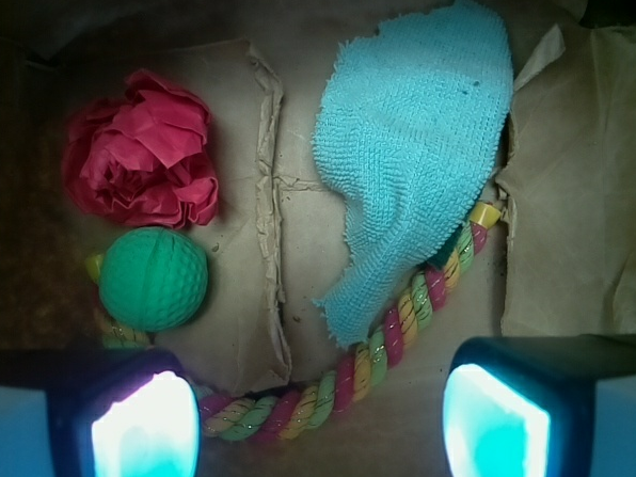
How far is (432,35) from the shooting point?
14.4 cm

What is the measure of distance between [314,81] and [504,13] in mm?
88

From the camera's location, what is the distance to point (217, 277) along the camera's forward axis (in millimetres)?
160

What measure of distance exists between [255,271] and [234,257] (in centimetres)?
1.2

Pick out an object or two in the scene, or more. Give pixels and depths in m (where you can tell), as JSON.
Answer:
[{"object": "teal cloth", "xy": [417, 138], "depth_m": 0.125}, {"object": "green ball", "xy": [154, 277], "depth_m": 0.127}, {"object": "striped rope", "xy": [399, 329]}, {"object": "red flower", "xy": [143, 163], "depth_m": 0.108}, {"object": "bag", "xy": [582, 243], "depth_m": 0.165}]

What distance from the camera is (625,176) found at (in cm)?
15.7

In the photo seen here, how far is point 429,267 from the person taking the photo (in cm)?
15.9

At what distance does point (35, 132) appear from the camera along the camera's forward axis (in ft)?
0.45

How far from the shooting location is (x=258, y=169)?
0.519 ft

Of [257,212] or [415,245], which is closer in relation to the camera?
[415,245]

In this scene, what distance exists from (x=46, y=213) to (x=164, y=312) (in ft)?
0.24

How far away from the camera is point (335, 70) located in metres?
0.14

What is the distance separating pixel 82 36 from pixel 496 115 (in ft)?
0.54

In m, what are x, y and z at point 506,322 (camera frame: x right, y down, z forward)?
(0.087, 0.039, 0.161)

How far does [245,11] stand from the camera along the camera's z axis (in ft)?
0.48

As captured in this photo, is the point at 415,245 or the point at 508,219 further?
the point at 508,219

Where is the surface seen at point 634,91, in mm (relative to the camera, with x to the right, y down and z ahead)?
(143, -67, 147)

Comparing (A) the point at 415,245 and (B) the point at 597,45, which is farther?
(B) the point at 597,45
